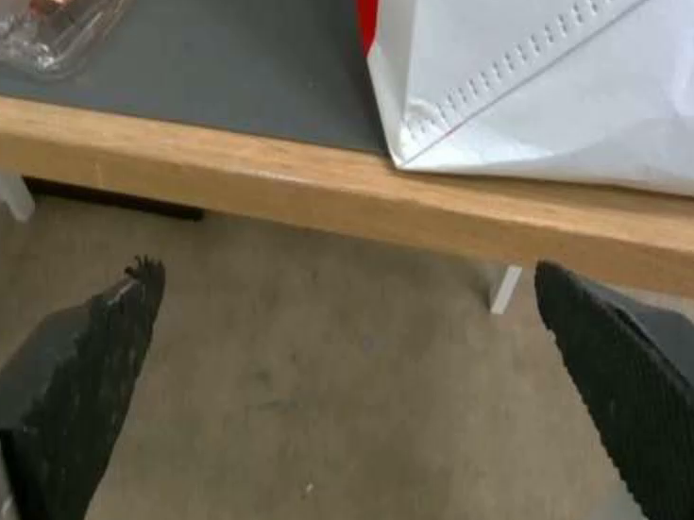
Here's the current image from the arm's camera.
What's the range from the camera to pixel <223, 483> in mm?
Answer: 889 millimeters or so.
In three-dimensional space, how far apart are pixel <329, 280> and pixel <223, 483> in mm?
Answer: Somewhere around 449 millimeters.
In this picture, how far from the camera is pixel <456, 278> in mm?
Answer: About 1210 millimeters from the camera.
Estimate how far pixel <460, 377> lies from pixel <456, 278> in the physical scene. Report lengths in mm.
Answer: Roughly 222 millimeters.
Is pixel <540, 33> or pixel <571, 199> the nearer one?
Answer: Pixel <540, 33>, it seems.
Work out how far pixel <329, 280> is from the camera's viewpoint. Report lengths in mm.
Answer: 1165 millimeters, roughly.
